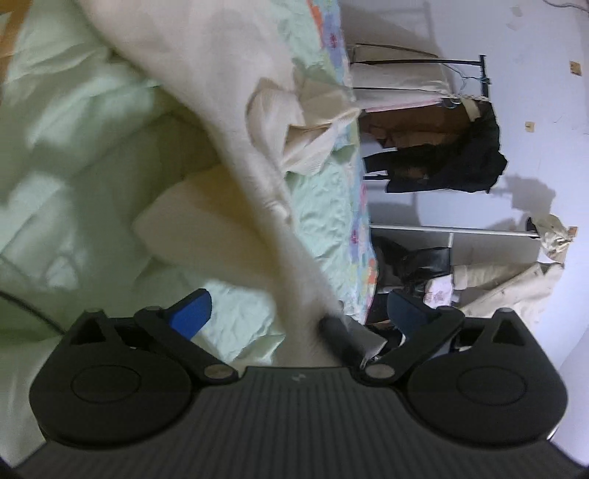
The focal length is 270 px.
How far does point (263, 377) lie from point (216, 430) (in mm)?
20

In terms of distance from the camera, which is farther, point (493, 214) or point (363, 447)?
point (493, 214)

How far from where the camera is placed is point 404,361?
6.6 cm

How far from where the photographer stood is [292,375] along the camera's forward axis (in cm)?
6.3

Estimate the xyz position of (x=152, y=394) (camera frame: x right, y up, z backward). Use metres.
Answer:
(-0.035, -0.038, -0.050)

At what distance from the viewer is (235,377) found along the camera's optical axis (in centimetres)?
6.3

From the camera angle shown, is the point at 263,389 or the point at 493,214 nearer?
the point at 263,389

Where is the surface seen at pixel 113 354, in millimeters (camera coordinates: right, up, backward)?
(-52, -34, -59)

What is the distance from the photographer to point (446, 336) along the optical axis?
0.074 metres

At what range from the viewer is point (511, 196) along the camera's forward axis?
3.930ft

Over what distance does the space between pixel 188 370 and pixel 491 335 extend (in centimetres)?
9.4

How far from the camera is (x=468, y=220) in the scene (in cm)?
137.0

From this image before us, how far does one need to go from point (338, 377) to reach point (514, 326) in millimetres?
68

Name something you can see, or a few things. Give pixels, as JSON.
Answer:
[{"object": "pale green quilted bedspread", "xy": [324, 206]}, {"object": "cream knitted garment", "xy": [220, 110]}]

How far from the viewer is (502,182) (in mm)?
1190

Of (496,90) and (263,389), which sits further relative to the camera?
(496,90)

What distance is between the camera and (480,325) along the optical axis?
0.079 metres

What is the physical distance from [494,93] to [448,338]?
5.017ft
